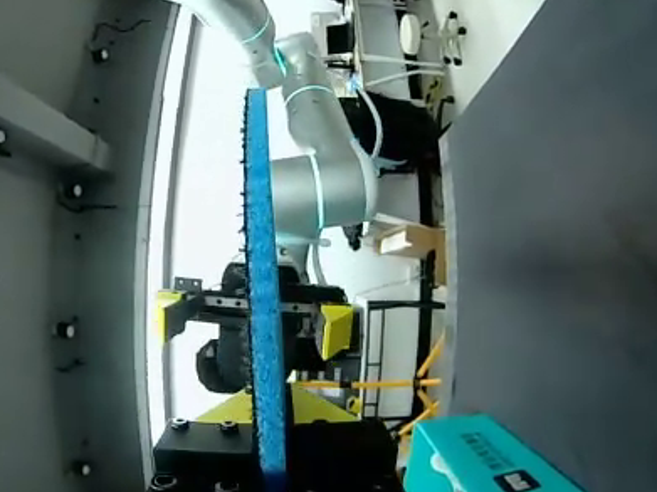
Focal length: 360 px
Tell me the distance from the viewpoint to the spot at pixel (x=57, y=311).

~2.46 meters

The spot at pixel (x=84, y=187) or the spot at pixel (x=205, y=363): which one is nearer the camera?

The spot at pixel (x=205, y=363)

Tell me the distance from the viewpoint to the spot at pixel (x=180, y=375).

~3.14 meters

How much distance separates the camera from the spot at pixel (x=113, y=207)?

~2.90 meters

